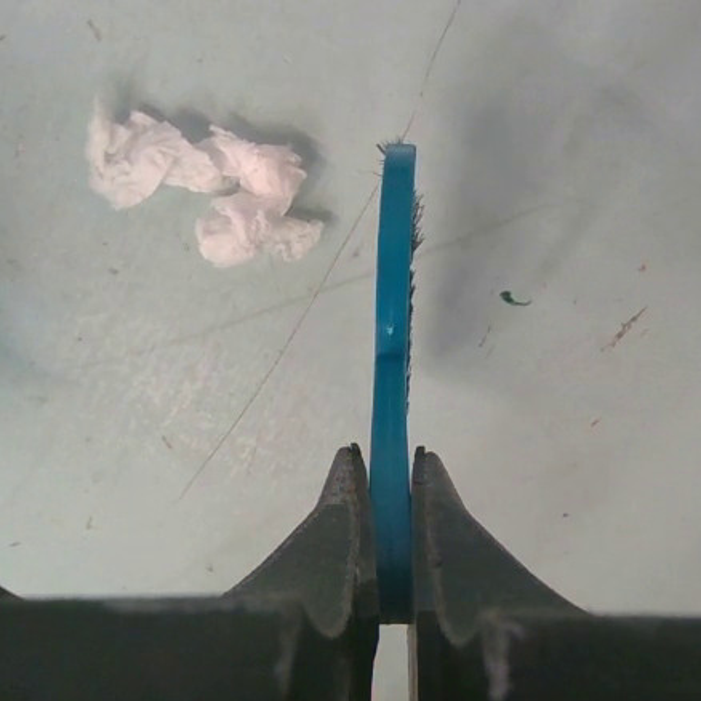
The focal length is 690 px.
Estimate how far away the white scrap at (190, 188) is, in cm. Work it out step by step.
Physical span ≈ 9.6 cm
Opposite edges: (86, 158), (321, 227)
Span in pixels = √((321 − 86)² + (227 − 158)²) = 245 px
Distance = focal length × physical span / span in pixels = 690 × 9.6 / 245 = 27.0 cm
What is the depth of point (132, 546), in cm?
31.8
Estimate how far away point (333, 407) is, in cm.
29.3
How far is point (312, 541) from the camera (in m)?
0.093
